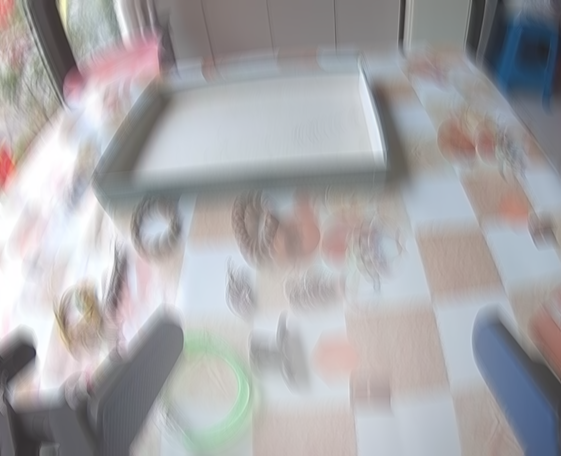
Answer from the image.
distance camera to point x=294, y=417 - 19 centimetres.
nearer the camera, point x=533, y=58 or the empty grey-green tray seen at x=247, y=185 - The empty grey-green tray seen at x=247, y=185.
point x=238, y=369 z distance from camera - 21 centimetres.
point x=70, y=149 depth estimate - 43 centimetres.
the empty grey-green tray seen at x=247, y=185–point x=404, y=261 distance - 15 centimetres.
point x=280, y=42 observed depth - 140 centimetres.
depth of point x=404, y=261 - 25 centimetres.
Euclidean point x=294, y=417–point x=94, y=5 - 178 centimetres.
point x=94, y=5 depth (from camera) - 119 centimetres.
